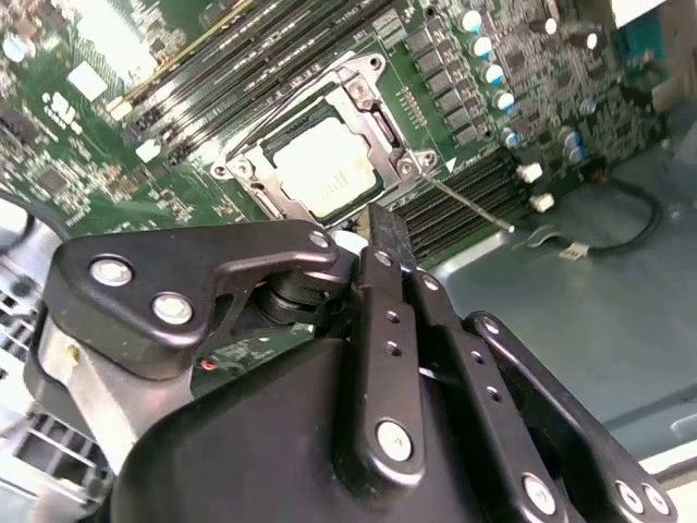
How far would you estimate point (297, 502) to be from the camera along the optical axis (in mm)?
56

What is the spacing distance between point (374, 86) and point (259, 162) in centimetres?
6.7

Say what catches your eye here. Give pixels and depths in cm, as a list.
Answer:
- cpu (321,163): 21.8 cm
- thin metal lever (472,203): 24.2 cm

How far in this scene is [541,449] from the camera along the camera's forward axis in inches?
3.70

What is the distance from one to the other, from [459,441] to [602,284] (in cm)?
15.2

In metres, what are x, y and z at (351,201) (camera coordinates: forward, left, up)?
(0.232, -0.002, 0.031)

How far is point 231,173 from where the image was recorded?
0.224 metres

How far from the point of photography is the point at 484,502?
0.215 feet

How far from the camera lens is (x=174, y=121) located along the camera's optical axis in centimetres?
20.5

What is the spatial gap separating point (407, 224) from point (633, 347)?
0.123 metres

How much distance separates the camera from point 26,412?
194mm

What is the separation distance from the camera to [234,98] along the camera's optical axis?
0.665ft

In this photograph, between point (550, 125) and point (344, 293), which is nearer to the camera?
point (344, 293)

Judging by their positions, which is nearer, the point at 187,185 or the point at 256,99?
the point at 256,99

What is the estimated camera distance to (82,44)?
0.619ft

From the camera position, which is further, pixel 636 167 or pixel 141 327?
pixel 636 167

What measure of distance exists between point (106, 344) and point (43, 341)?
0.054 feet

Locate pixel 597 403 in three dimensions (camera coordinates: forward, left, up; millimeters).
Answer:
(156, -91, -53)
